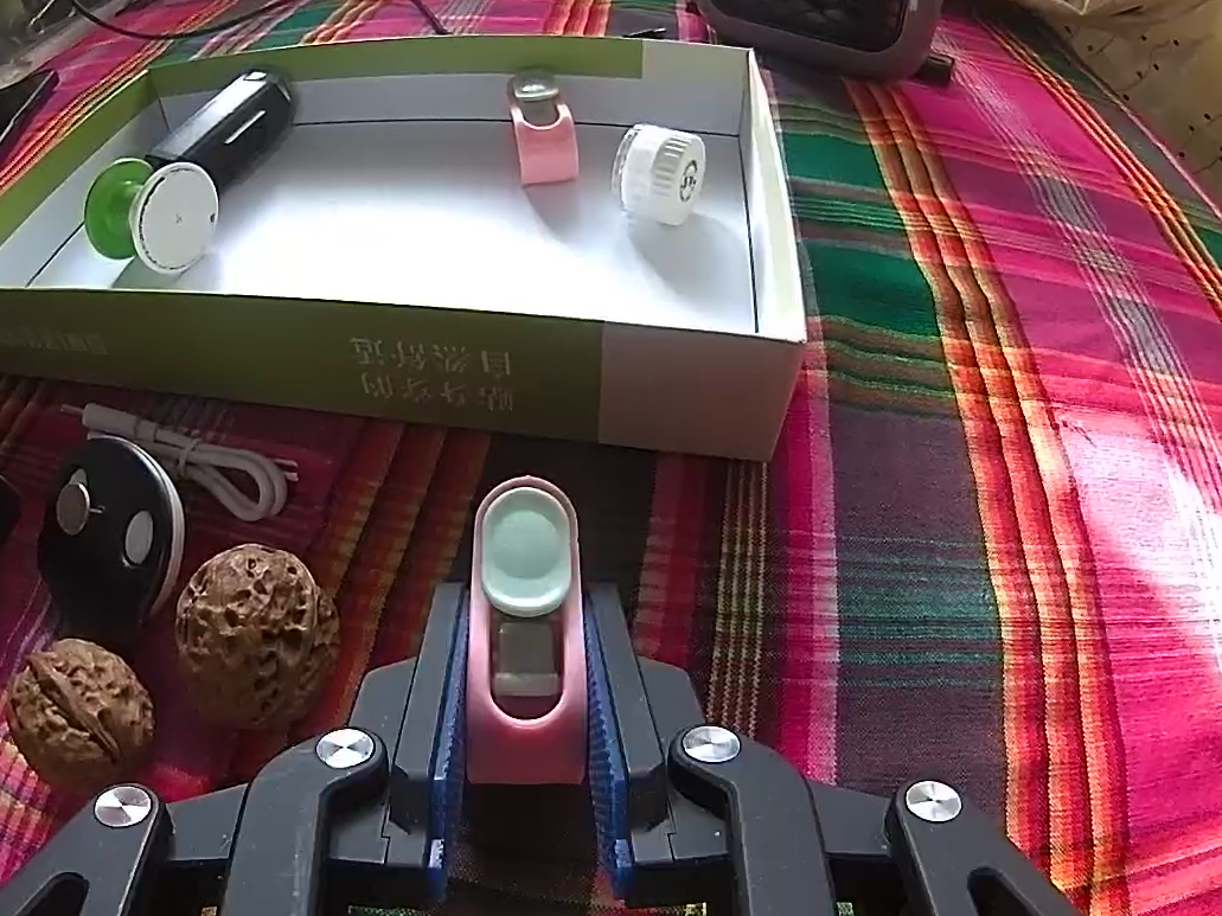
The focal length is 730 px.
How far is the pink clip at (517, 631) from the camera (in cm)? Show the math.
Actual span ~ 1.7 cm
Opposite edges: (468, 631), (583, 631)
Span in pixels = 583 - 468 = 115 px
Distance = focal length * actual span / span in pixels = 730 * 1.7 / 115 = 10.8 cm
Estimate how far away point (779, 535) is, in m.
0.139
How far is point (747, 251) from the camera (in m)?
0.193
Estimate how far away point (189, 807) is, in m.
0.070
